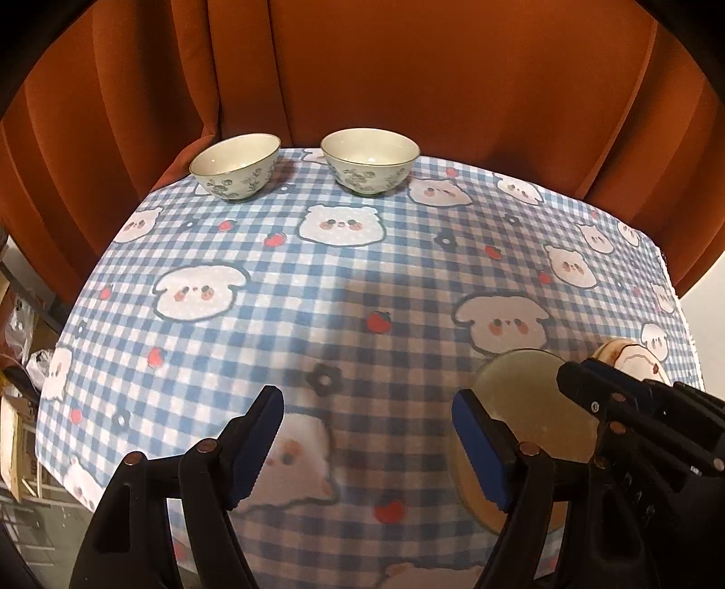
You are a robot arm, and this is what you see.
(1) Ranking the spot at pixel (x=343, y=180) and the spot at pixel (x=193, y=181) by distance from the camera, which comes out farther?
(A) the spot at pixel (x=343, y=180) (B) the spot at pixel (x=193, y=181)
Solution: (B) the spot at pixel (x=193, y=181)
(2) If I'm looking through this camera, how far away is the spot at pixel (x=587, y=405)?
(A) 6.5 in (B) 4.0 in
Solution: (B) 4.0 in
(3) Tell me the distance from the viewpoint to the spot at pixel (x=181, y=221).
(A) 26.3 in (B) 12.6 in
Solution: (B) 12.6 in
